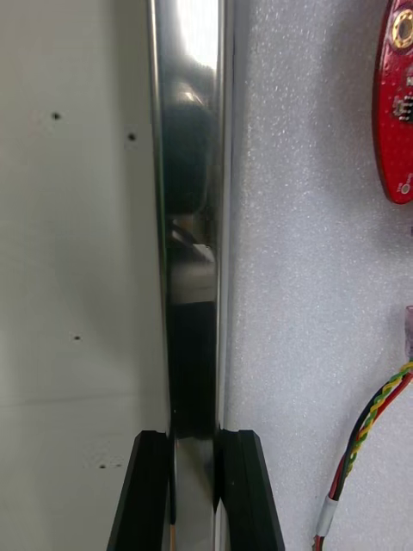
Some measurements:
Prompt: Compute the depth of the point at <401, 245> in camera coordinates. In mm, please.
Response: 106 millimetres.

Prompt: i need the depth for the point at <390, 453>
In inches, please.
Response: 5.8 inches.

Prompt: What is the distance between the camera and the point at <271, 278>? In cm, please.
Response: 10.5 centimetres.

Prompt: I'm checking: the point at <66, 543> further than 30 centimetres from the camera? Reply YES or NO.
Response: NO.

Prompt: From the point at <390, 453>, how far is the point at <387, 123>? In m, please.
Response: 0.135 metres.

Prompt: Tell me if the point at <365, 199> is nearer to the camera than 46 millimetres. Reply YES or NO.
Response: NO.

